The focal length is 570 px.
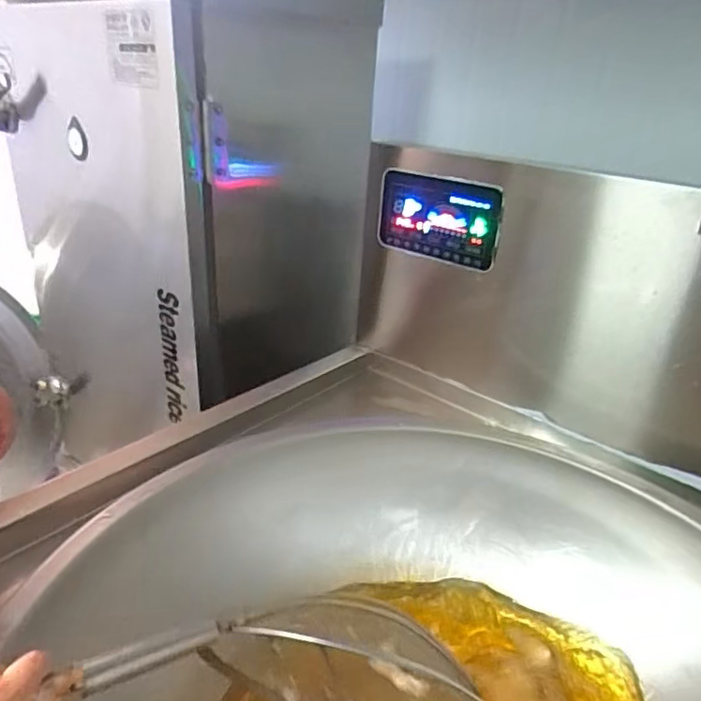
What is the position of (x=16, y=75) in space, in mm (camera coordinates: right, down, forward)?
(-663, -546, 1131)

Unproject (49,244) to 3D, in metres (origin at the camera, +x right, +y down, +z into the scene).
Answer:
(-0.904, -0.319, 1.709)

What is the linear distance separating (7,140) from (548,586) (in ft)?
4.357

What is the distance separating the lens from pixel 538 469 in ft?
2.706

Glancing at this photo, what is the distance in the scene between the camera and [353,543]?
2.741ft

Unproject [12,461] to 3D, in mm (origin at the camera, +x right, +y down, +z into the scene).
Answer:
(-922, 303, 1555)

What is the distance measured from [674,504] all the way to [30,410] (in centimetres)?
146.6

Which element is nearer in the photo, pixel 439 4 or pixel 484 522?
pixel 484 522

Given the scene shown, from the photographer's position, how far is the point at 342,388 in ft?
3.512

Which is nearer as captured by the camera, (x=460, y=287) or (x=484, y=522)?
(x=484, y=522)

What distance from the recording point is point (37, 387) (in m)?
1.408

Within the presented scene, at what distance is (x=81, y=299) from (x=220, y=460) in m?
1.294

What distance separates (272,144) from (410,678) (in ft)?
3.299

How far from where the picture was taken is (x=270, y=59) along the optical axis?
100.2 cm

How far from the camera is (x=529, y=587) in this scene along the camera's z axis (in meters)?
0.795

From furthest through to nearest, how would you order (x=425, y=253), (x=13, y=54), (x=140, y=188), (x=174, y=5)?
(x=140, y=188) → (x=13, y=54) → (x=425, y=253) → (x=174, y=5)

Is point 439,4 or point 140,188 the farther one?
point 140,188

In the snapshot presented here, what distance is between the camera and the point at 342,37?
3.310 feet

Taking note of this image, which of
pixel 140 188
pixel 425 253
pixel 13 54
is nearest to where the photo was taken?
pixel 425 253

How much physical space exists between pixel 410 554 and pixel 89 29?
971 mm

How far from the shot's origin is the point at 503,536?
82.1cm

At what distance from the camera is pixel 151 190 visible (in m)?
1.520

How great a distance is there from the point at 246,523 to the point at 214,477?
78 mm
